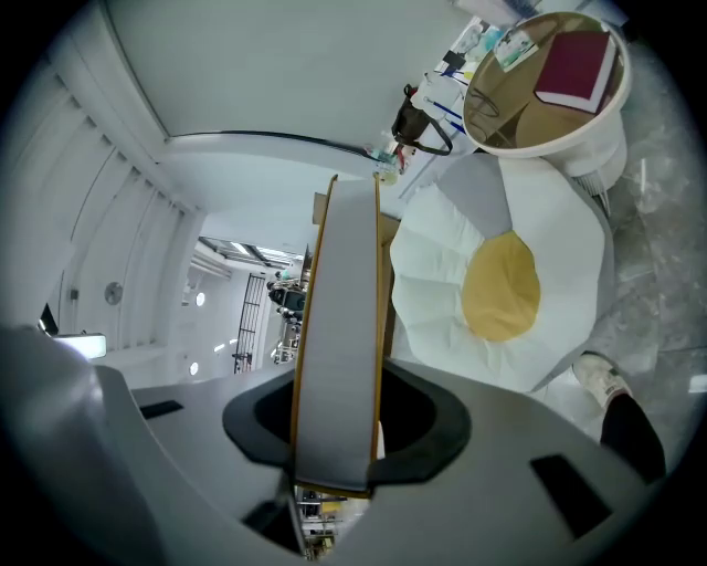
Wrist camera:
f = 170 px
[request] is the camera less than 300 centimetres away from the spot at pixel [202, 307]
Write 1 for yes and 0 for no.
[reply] 0
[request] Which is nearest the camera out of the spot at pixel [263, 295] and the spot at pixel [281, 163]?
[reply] spot at pixel [281, 163]
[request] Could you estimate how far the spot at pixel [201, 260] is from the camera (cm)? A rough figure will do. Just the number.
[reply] 484
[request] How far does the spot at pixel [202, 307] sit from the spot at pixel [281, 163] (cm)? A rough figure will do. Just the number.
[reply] 720
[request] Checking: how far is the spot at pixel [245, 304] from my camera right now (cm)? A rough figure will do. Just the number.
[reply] 616
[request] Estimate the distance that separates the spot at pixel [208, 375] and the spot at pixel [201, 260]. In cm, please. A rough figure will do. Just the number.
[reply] 425
